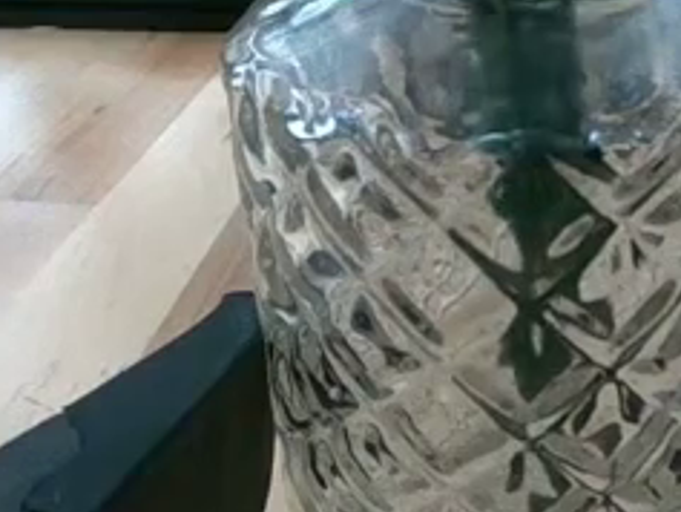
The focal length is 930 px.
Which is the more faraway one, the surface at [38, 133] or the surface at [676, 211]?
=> the surface at [38, 133]
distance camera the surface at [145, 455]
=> approximately 7.1 centimetres
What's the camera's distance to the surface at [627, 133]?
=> approximately 6.9 centimetres
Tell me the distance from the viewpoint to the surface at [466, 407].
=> approximately 8.0 centimetres
